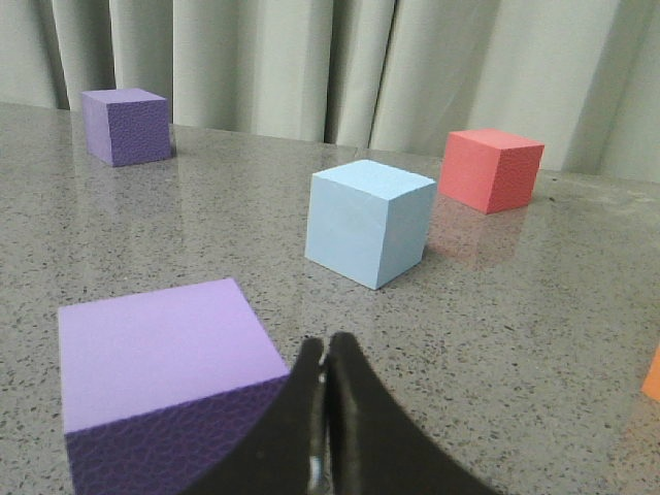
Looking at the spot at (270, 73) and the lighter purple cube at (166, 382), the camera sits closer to the lighter purple cube at (166, 382).
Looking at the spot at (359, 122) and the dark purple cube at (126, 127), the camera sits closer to the dark purple cube at (126, 127).
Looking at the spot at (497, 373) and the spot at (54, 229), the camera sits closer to the spot at (497, 373).
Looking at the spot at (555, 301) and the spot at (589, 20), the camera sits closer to the spot at (555, 301).
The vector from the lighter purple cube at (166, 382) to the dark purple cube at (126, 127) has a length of 38.7 cm.
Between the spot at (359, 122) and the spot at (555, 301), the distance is 36.3 cm.
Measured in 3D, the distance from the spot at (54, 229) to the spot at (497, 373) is 30.2 cm.
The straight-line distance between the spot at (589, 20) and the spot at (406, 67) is 19.3 cm.
